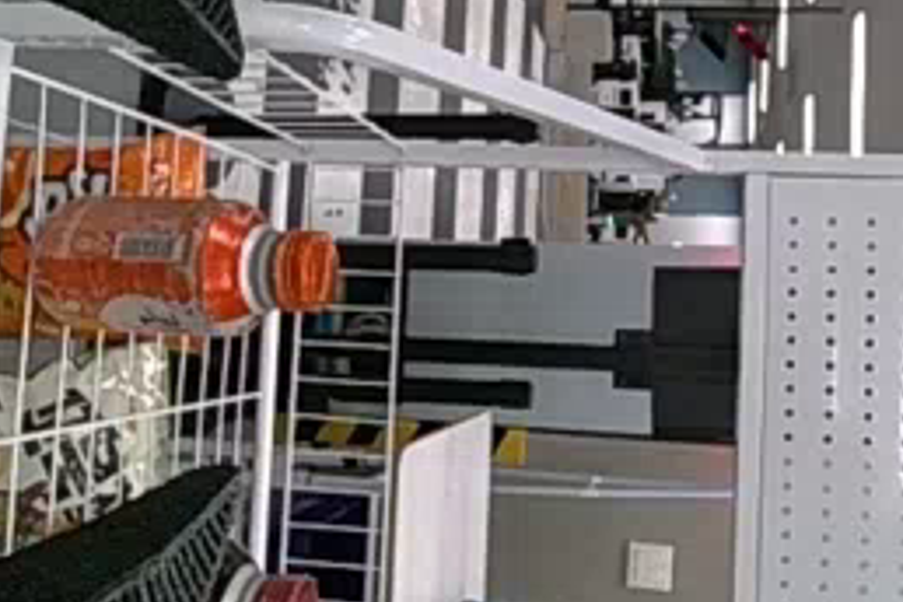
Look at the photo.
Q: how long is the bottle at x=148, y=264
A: around 13.4 cm
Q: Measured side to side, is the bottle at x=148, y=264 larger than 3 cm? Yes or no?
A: yes
